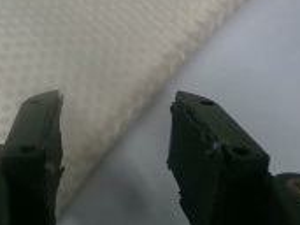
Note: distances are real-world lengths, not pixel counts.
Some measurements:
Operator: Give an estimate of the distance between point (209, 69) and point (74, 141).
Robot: ~0.059 meters.
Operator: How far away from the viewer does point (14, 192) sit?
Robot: ~0.070 meters.
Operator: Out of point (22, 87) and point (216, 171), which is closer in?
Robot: Point (216, 171).
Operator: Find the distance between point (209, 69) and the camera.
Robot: ~0.149 meters.
